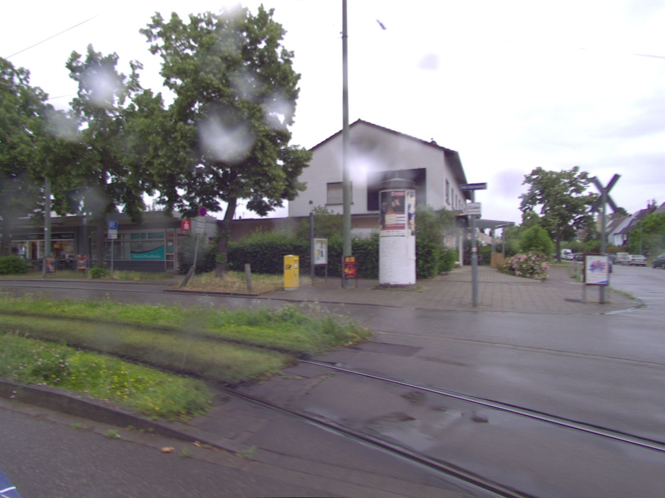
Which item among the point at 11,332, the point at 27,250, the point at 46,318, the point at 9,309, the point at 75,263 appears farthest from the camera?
the point at 27,250

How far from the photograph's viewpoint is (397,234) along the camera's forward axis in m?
15.7

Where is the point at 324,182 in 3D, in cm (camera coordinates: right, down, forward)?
(-52, -417, 2688)

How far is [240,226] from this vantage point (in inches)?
1168

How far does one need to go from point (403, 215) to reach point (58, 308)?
11.4 m

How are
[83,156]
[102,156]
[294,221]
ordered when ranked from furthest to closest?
[294,221]
[102,156]
[83,156]

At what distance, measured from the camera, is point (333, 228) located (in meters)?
24.8

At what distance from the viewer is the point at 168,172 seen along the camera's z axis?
15924 mm

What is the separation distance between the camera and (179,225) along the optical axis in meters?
26.5

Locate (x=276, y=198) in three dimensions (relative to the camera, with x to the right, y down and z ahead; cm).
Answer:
(-244, -216, 1791)

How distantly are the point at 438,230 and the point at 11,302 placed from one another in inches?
665

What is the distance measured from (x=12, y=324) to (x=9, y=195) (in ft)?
64.7

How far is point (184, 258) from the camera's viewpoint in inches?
986

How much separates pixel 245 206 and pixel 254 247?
2.99 m

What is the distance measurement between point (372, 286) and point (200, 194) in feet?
30.0

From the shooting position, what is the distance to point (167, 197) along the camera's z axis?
2014 centimetres

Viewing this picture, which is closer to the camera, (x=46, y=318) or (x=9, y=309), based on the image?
(x=46, y=318)

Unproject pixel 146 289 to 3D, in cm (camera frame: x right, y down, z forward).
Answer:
(-780, 165, 1682)

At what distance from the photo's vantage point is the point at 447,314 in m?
10.5

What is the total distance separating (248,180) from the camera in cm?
1703

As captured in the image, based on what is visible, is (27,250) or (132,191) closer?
(132,191)

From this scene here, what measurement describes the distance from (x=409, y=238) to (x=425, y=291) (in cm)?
201

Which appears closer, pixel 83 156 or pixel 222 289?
pixel 222 289
